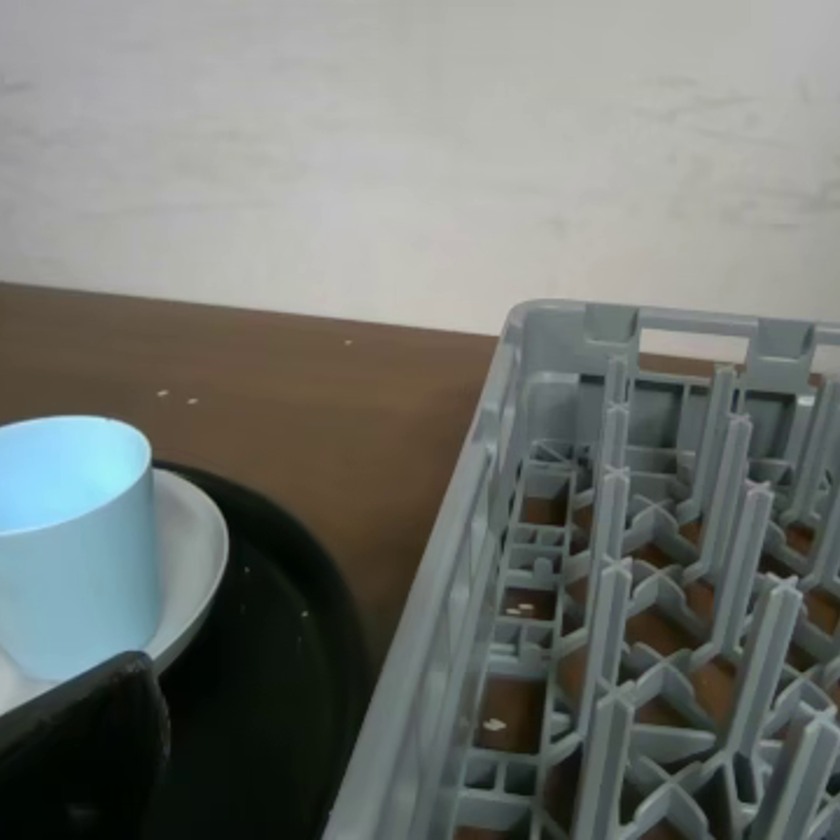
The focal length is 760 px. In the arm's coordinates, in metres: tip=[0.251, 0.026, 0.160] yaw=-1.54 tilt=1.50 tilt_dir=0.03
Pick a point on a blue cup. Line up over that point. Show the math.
Blue cup: at (31, 500)
Going straight down, the gripper lands: below the picture
Offset right in the picture ~ -0.195 m
Offset up in the picture ~ 0.185 m
Picture right, in the arm's axes = (cos(yaw), sin(yaw)) = (cos(-1.54), sin(-1.54)) = (0.031, -1.000)
Picture up, in the arm's axes = (-sin(yaw), cos(yaw)) = (1.000, 0.031)
Move = offset right * picture right + offset up * picture up = -0.195 * (0.031, -1.000) + 0.185 * (1.000, 0.031) = (0.179, 0.201) m
Target = tip + move = (0.251, 0.026) + (0.179, 0.201) = (0.430, 0.227) m
Length of the move = sqrt(0.179**2 + 0.201**2) = 0.269 m
Lined up before the move (within 0.02 m)? 0.269 >= 0.02, so no
